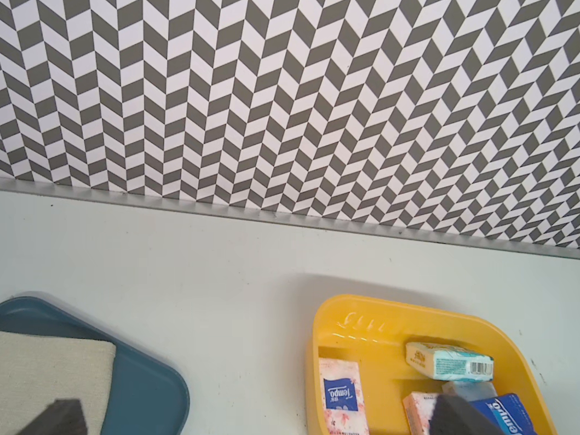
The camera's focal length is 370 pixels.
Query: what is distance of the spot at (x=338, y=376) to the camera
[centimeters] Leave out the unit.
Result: 40.7
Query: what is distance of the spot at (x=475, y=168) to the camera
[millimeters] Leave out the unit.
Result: 566
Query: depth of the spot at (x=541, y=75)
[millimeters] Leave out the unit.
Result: 468
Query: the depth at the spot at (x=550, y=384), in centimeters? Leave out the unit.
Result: 54.6
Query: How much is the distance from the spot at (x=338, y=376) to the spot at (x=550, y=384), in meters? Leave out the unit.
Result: 0.317
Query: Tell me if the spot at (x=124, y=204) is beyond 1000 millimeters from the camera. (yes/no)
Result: No.
